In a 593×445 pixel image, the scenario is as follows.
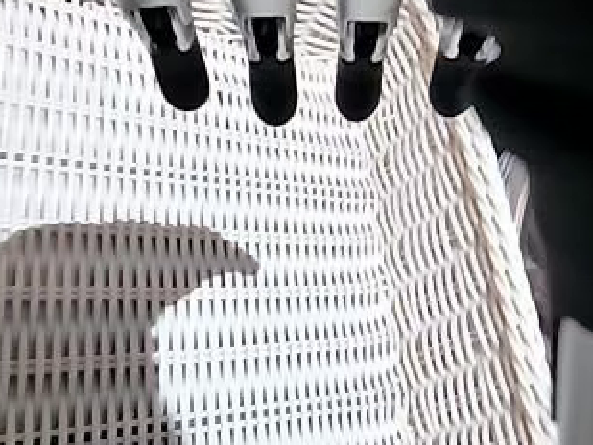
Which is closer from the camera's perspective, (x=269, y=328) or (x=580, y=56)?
(x=580, y=56)

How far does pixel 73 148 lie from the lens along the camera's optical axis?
0.723ft

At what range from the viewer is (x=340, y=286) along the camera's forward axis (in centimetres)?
26.1

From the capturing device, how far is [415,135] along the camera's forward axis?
279 millimetres

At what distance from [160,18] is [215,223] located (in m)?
0.12

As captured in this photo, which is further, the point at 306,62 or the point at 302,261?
the point at 306,62

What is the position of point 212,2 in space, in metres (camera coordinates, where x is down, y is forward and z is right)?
(-0.094, 0.267, -0.036)

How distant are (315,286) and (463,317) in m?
0.06

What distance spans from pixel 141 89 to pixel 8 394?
127mm

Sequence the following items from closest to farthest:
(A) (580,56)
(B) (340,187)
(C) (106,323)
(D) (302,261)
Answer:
(A) (580,56) → (C) (106,323) → (D) (302,261) → (B) (340,187)

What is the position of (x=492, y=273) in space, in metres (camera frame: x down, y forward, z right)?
(0.021, 0.241, 0.078)

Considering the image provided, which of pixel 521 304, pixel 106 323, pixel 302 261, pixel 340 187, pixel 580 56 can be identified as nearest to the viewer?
pixel 580 56

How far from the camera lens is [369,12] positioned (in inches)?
5.24

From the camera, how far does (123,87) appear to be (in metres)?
0.24

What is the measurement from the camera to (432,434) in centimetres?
24.8

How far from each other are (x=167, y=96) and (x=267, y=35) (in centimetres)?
3.1

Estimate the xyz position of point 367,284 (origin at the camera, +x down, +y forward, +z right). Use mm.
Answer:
(28, 269, 32)

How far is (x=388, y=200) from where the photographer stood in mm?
284

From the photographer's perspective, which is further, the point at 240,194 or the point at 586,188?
the point at 240,194

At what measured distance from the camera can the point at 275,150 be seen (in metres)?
0.27

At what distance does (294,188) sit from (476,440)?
129 millimetres

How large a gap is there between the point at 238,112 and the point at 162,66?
0.12 m

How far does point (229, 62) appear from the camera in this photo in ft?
0.89
